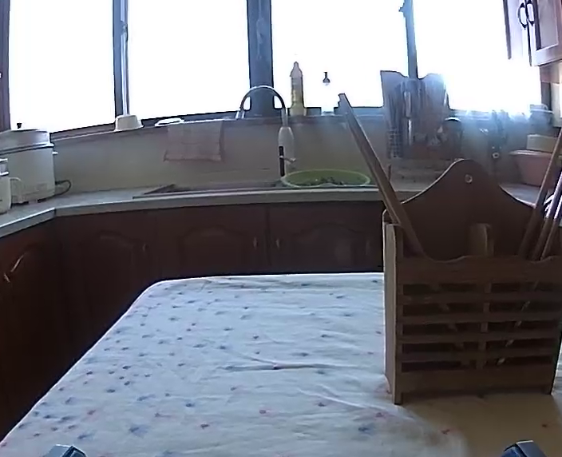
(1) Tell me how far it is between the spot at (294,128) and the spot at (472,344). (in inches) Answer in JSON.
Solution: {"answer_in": 66.3}
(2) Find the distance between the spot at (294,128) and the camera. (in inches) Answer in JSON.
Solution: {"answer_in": 77.1}
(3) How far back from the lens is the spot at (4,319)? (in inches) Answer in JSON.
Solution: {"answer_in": 47.3}
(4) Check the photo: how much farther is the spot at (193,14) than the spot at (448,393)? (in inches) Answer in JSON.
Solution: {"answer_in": 69.4}
